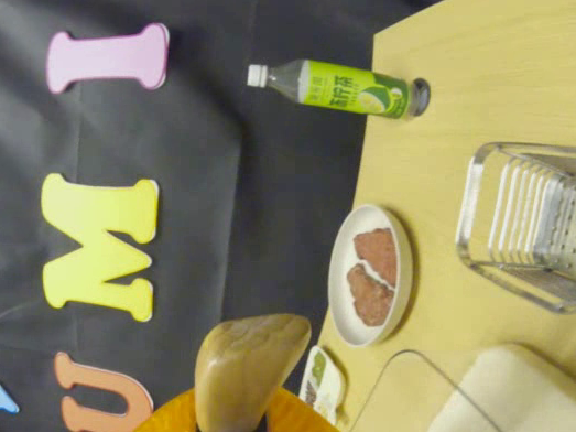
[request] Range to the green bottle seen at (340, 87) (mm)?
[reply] 402 mm, roughly.
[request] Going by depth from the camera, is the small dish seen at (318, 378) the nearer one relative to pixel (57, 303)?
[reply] Yes.
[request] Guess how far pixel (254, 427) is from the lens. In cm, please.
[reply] The depth is 9.6 cm.
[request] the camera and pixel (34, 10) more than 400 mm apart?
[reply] Yes.
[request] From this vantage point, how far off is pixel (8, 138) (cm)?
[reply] The camera is 63.4 cm from pixel (8, 138).
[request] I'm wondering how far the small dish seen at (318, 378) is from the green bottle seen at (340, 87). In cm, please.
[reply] Straight line: 56.6 cm.
